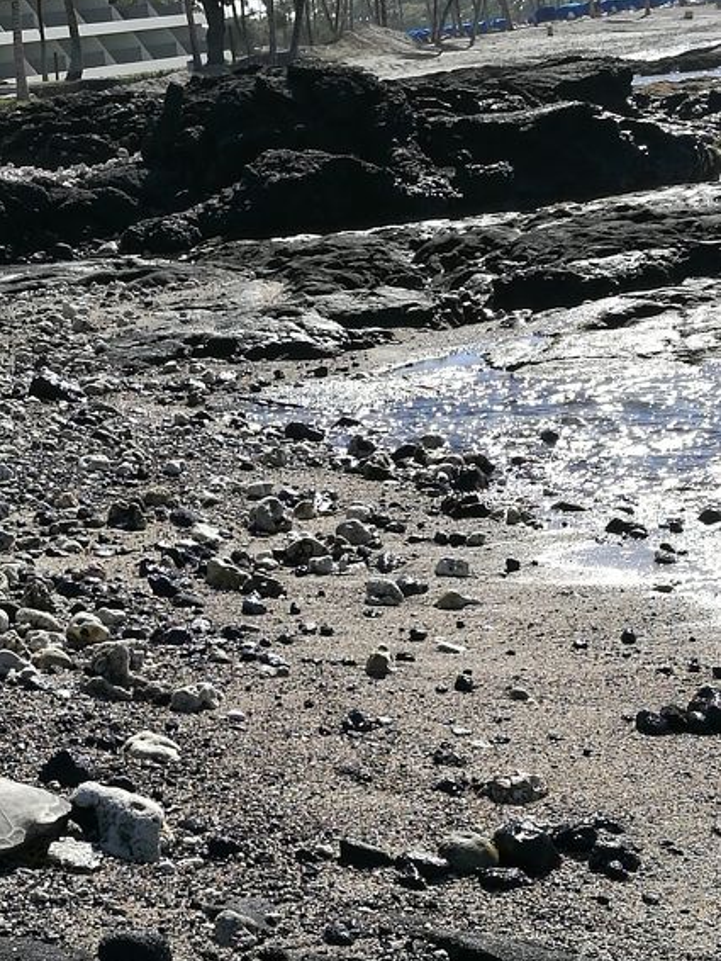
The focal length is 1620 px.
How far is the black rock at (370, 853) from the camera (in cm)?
696.5
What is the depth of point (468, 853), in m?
6.980
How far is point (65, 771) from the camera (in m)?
7.621
